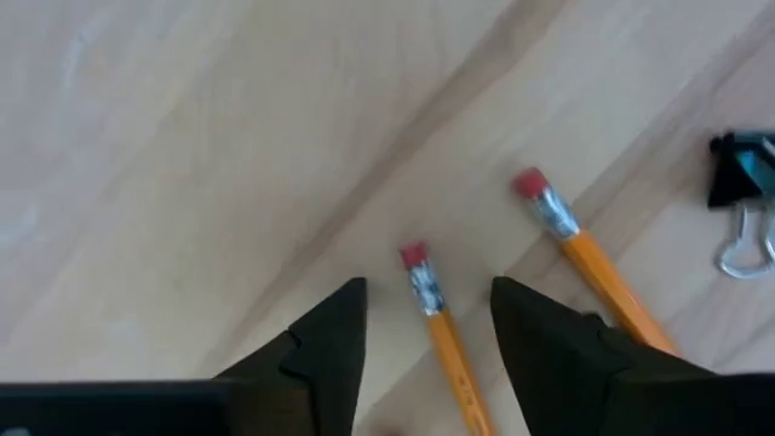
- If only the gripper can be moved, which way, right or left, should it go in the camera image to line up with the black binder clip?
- Right
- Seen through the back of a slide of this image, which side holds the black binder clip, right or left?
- Left
